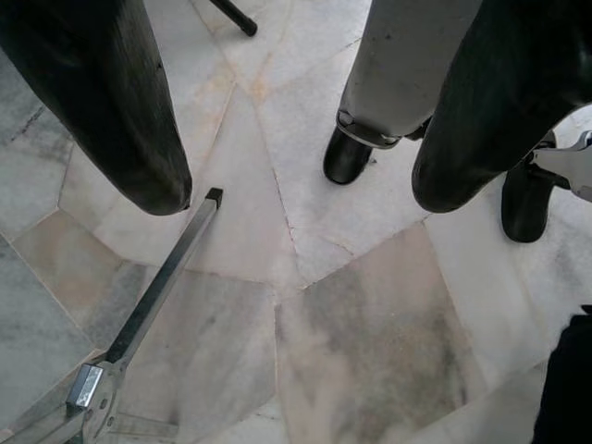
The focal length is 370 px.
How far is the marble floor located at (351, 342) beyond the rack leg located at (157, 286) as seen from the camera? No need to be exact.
about 0.17 meters

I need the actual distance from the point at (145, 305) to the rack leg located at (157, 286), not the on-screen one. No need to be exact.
about 0.04 meters

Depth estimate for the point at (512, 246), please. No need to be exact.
about 0.61 meters

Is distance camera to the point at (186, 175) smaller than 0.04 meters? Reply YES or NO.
NO

